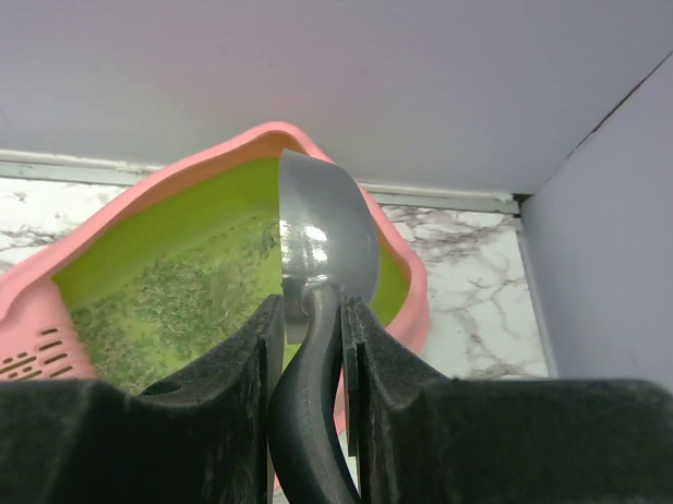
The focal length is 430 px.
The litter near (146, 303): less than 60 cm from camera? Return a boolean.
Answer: true
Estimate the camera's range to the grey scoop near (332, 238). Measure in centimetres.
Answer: Roughly 16.0 cm from the viewpoint.
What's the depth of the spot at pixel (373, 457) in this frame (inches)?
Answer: Estimated at 2.6 in.
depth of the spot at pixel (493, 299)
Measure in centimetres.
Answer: I'd say 53.4 cm.
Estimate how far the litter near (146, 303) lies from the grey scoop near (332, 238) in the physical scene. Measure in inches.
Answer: I get 14.1 in.
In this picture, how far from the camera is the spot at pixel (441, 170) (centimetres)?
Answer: Roughly 57.2 cm from the viewpoint.
